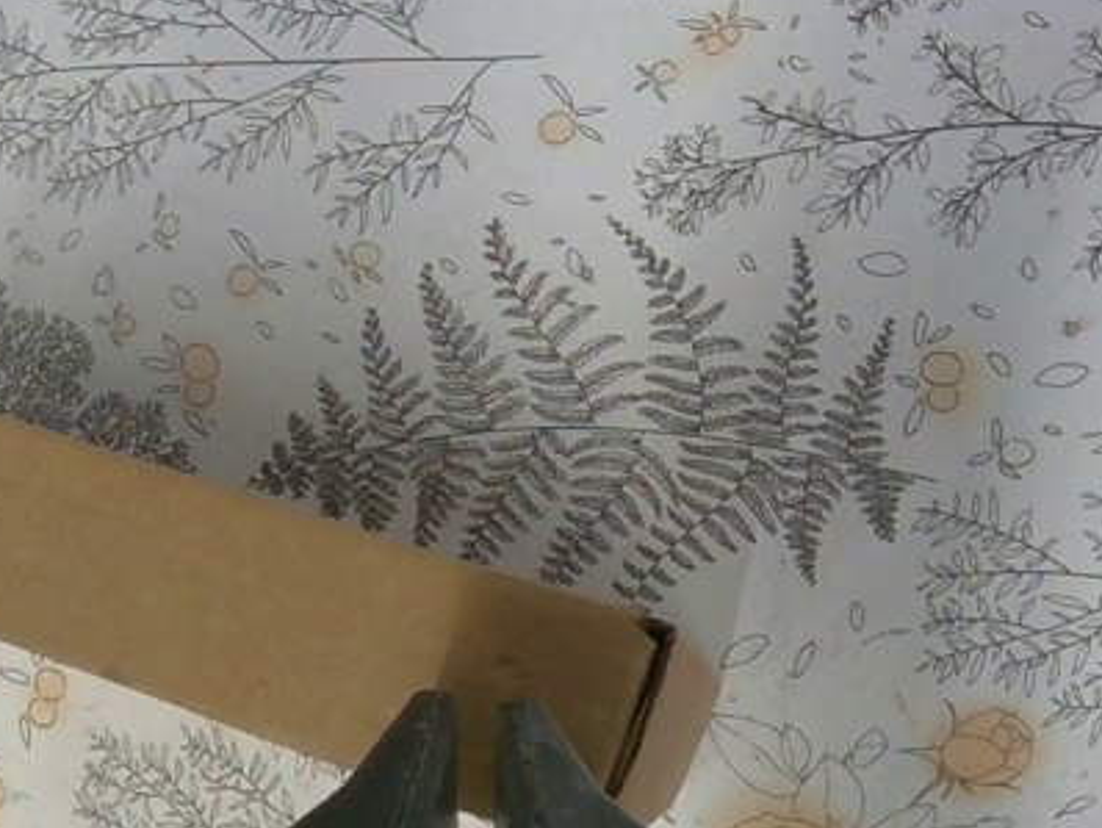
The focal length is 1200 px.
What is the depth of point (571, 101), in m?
0.286
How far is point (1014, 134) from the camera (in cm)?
25.9
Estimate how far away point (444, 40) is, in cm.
29.4
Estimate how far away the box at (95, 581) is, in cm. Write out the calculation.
True size ~ 3.0 cm
Edge pixels: (70, 662), (134, 462)
Size in pixels = sqrt((134 - 70)**2 + (662 - 462)**2) = 210 px
Distance from the camera = focal length * true size / size in pixels = 1200 * 3.0 / 210 = 17.1 cm
